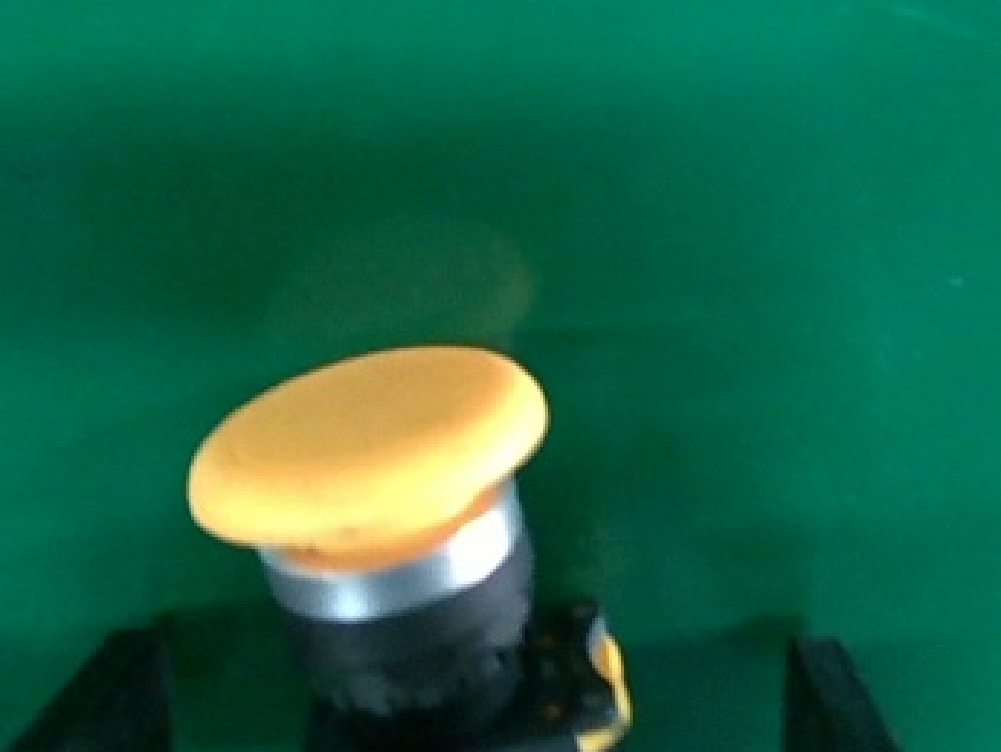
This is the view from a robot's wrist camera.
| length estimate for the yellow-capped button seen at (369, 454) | 4.0cm |
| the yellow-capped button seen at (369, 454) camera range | 12.1cm |
